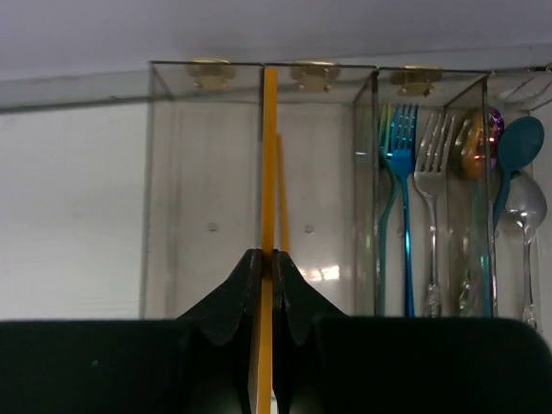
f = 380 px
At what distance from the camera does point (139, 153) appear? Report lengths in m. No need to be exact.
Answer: 0.31 m.
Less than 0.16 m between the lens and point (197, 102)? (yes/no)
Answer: No.
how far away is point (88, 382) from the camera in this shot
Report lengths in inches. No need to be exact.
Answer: 1 in.
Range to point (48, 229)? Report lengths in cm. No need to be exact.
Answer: 30 cm.
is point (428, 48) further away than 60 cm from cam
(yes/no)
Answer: No.
